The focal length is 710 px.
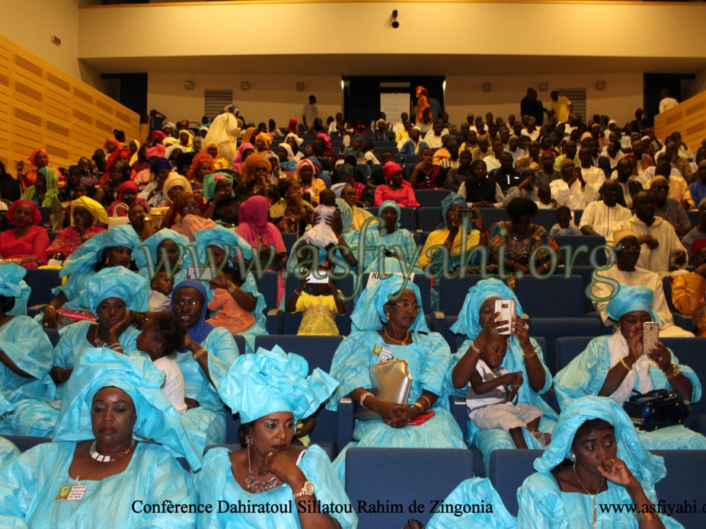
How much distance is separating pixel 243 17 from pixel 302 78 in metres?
2.14

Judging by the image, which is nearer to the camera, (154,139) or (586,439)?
(586,439)

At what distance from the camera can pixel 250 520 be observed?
2.10m

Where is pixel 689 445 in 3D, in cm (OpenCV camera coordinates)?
(135, 73, 286)

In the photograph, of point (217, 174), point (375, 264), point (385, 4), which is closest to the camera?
point (375, 264)

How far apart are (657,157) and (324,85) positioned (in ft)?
28.4

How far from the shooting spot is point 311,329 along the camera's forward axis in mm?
4343

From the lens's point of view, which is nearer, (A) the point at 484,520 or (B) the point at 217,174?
(A) the point at 484,520

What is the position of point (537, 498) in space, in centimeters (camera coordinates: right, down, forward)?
(57, 72, 221)

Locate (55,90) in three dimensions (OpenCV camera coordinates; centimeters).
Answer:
(-493, -288, 1179)

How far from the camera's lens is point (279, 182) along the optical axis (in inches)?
276

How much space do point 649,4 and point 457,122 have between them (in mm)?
4408

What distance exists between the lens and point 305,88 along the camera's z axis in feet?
52.0

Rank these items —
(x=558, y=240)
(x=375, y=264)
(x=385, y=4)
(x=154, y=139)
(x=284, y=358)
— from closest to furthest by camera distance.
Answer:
(x=284, y=358) < (x=375, y=264) < (x=558, y=240) < (x=154, y=139) < (x=385, y=4)

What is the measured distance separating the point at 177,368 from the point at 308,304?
1484 millimetres

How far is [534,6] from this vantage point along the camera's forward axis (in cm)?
1405

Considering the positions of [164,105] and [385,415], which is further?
[164,105]

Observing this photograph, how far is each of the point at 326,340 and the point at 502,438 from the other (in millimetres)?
1111

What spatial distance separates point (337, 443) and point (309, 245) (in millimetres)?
2284

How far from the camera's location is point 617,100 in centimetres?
1539

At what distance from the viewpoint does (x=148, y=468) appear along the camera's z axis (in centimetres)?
226

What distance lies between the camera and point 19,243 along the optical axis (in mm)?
5759

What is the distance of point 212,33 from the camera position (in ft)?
46.4
